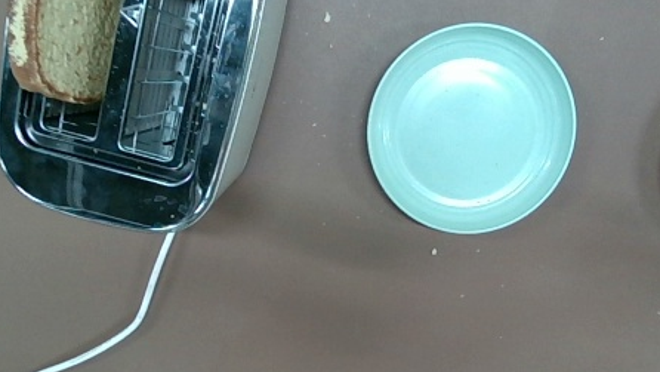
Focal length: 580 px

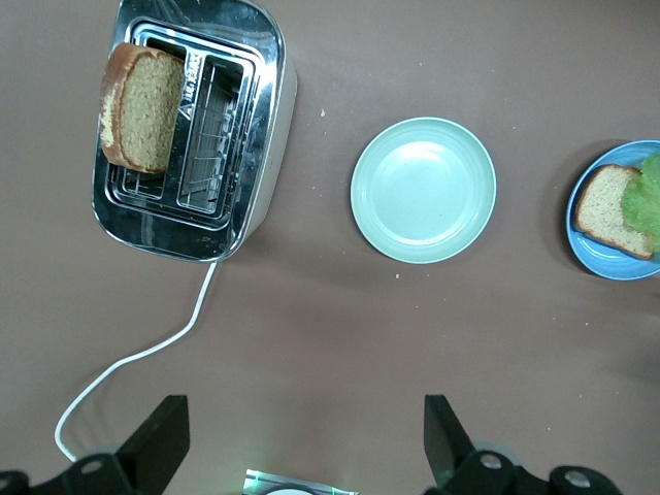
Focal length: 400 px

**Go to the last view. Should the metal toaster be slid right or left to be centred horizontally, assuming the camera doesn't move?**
Right

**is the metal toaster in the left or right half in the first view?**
Left

